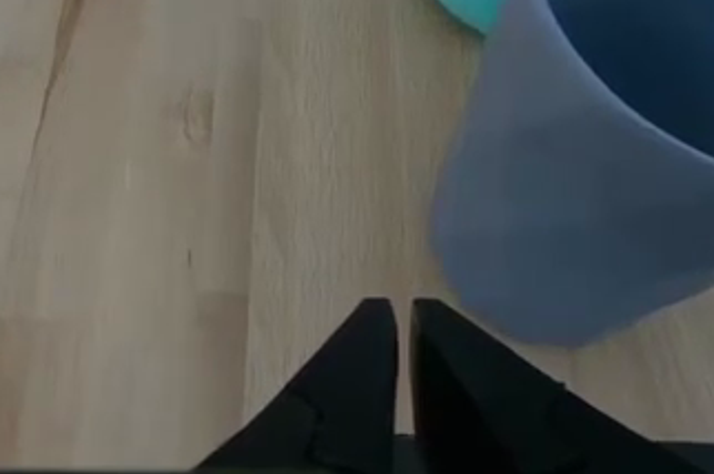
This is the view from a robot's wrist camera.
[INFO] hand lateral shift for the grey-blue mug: Right: 7.9 centimetres.
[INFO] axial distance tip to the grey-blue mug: 9.6 centimetres.
